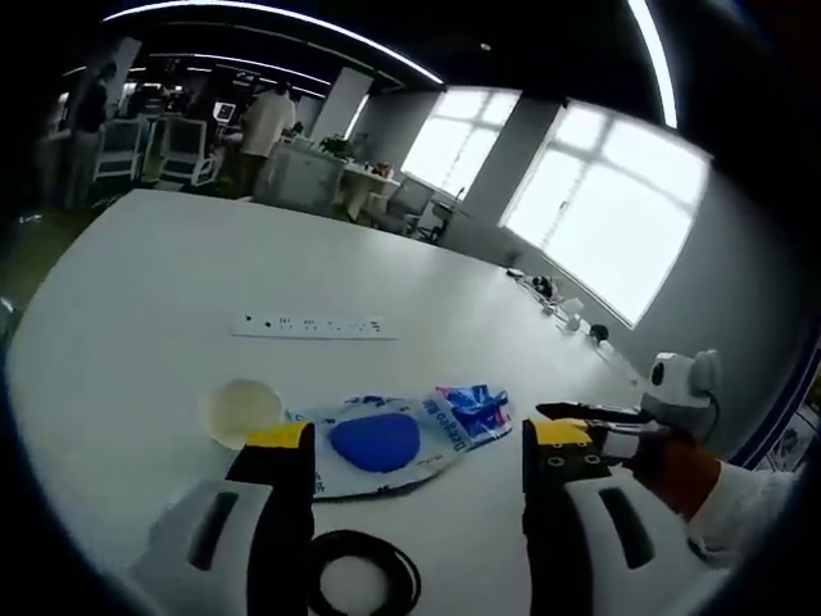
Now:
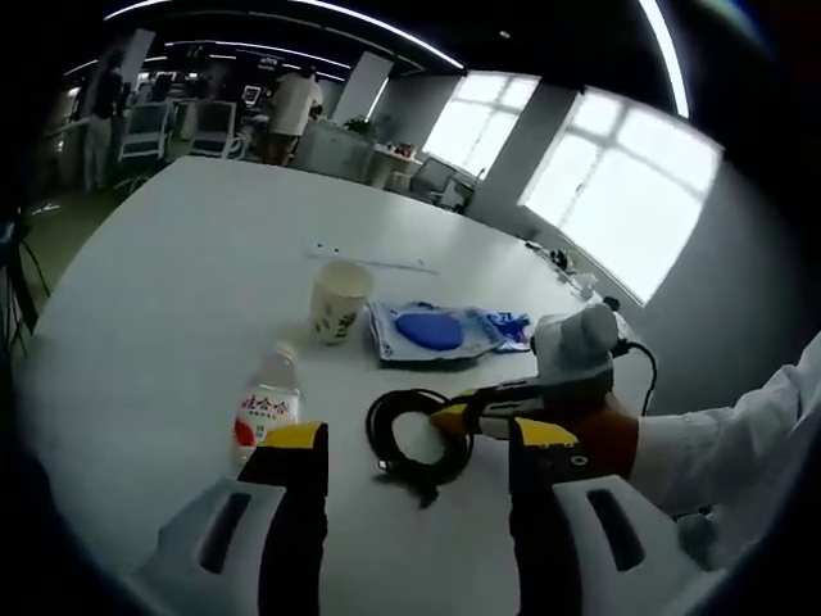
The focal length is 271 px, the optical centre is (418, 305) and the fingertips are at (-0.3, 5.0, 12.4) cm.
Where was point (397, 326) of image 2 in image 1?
[332, 442]
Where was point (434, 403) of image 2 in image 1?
[377, 547]
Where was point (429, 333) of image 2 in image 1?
[373, 448]
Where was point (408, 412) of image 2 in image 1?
[347, 556]
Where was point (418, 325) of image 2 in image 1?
[360, 438]
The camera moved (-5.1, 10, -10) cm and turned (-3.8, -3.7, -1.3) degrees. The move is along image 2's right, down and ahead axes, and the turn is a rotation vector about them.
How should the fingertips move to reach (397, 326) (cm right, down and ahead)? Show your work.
Match in image 1: (332, 442)
Lens distortion: too large to triangulate
Estimated depth ≈ 37.1 cm
Right of the camera = (x − centre x) × depth ÷ focal length = (397 − 418) × 37.1 ÷ 271 = -2.9 cm
Down from the camera = (y − centre y) × depth ÷ focal length = (326 − 305) × 37.1 ÷ 271 = 2.9 cm
Offset = (right, down, depth) − fingertips = (-2.9, 2.9, 37.1) − (-0.3, 5.0, 12.4) = (-2.6, -2.1, 24.7) cm
Would closing now pinch that exact spot? no
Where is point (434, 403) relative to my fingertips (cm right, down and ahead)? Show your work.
Match in image 1: (377, 547)
Lens distortion: too large to triangulate
Estimated depth ≈ 29.2 cm
Right of the camera ≈ 1.8 cm
Down from the camera ≈ 11.1 cm
Offset = (right, down, depth) − fingertips = (1.8, 11.1, 29.2) − (-0.3, 5.0, 12.4) = (2.1, 6.1, 16.8) cm
Would closing now pinch that exact spot? no
